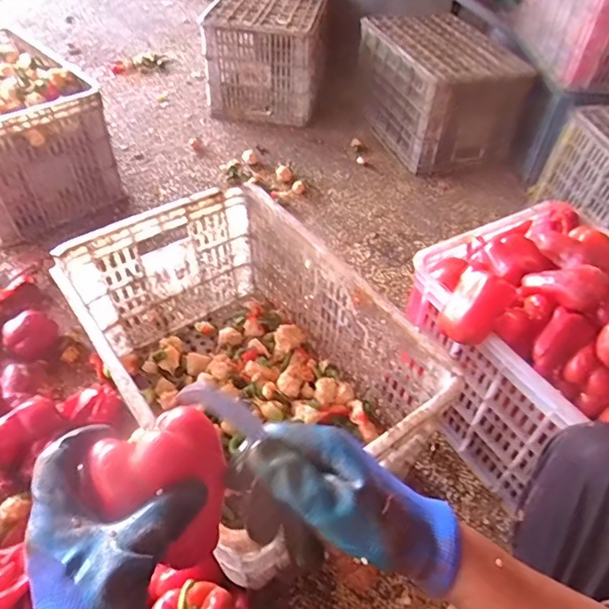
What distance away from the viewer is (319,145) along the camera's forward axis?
1515 millimetres

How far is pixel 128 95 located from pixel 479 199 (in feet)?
3.993

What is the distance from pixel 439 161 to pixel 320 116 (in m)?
0.576

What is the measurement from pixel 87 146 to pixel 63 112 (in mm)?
93

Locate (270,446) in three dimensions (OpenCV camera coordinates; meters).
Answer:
(-0.022, 0.090, 0.309)

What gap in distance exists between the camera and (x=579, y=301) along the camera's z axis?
1.977 feet

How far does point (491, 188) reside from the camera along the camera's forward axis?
4.591 feet

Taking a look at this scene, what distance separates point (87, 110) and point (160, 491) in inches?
40.28

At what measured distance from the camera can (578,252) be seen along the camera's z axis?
2.219 feet

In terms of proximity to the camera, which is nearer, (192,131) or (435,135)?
(435,135)

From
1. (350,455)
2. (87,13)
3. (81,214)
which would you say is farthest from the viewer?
(87,13)

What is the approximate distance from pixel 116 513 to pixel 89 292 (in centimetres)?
57.0

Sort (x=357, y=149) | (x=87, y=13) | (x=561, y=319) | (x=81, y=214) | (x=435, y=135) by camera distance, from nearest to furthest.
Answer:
(x=561, y=319)
(x=81, y=214)
(x=435, y=135)
(x=357, y=149)
(x=87, y=13)

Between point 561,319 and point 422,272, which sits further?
point 422,272

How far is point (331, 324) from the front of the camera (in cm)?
81.6

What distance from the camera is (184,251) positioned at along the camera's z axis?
86.0 cm

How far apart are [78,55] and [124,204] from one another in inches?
40.26

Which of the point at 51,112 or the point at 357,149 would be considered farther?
the point at 357,149

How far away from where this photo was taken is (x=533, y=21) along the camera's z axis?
4.928 ft

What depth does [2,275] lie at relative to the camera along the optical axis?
1.081m

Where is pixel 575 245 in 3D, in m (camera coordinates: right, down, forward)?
(0.388, -0.084, 0.675)

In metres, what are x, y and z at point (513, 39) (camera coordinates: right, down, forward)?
(0.729, -0.922, 1.648)

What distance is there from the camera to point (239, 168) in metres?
1.369
